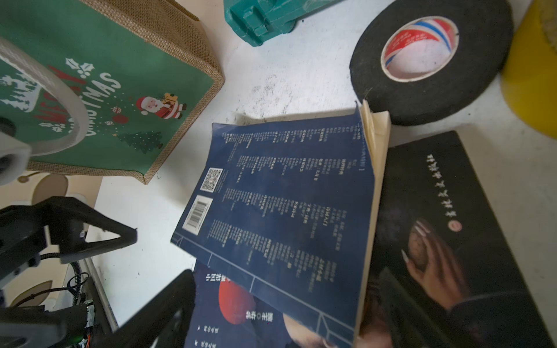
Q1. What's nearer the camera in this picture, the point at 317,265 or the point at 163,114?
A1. the point at 317,265

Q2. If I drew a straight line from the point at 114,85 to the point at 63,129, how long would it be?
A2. ~94 mm

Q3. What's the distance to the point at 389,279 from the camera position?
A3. ~81 mm

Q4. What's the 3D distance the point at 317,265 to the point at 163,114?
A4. ~298 mm

